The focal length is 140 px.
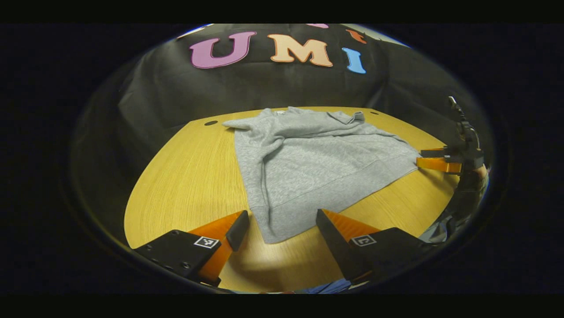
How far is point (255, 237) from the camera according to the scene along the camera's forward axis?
0.429 feet

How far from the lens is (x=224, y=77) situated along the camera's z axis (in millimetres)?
495

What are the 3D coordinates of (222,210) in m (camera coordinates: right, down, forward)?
(-0.077, 0.070, 0.159)

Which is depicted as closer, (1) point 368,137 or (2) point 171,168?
(2) point 171,168

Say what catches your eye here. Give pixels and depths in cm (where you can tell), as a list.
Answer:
- gray sweater [308,167]
- wooden counter [185,176]: 21.5 cm

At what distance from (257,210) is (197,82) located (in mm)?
670

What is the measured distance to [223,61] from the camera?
0.435 metres

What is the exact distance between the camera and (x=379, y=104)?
0.696 m

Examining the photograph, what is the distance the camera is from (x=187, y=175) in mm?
219

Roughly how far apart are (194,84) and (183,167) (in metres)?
0.511

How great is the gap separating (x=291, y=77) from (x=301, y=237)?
2.448ft

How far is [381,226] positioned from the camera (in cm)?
12.5

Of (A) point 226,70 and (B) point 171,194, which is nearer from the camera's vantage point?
(B) point 171,194

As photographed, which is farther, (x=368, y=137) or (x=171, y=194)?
(x=368, y=137)

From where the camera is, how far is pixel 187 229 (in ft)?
0.414

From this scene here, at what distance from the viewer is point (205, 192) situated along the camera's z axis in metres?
0.184

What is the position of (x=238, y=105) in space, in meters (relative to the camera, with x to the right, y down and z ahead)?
(-0.215, -0.314, 0.615)

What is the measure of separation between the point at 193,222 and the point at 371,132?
48.7 centimetres
